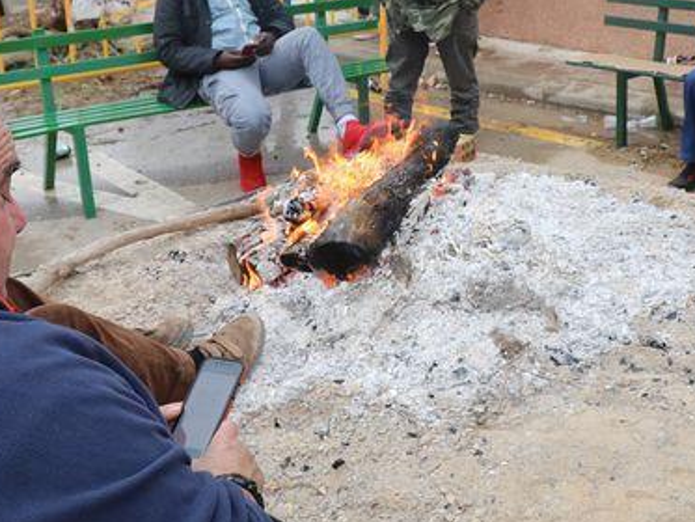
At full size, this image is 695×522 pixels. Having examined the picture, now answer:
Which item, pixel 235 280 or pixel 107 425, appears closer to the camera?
pixel 107 425

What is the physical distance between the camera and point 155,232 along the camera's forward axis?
4.82 m

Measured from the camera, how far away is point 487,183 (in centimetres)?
474

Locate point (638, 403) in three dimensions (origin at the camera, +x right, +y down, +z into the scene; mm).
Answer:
(910, 436, 3295)

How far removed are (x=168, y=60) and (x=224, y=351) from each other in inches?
101

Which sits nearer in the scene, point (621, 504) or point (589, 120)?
point (621, 504)

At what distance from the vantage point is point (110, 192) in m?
5.99

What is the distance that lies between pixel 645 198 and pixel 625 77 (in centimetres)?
170

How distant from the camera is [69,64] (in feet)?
18.9

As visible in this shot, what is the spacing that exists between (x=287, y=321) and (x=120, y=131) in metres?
3.61

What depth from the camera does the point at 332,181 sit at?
462cm

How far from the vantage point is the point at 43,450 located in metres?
1.51

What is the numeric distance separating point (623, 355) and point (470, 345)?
514 mm

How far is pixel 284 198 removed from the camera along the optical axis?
15.3ft

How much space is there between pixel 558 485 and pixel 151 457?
5.32 ft

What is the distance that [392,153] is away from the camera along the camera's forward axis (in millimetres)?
4773

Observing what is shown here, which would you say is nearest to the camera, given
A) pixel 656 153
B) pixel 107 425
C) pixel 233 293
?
pixel 107 425

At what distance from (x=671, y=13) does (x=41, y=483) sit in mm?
6627

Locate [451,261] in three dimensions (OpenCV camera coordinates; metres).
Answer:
(0.41, 0.00, 4.04)

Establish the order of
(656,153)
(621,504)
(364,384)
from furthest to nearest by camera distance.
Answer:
1. (656,153)
2. (364,384)
3. (621,504)

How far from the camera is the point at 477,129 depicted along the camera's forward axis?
21.9ft

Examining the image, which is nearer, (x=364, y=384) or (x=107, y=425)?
(x=107, y=425)

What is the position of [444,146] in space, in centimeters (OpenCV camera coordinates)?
(45, -53, 478)
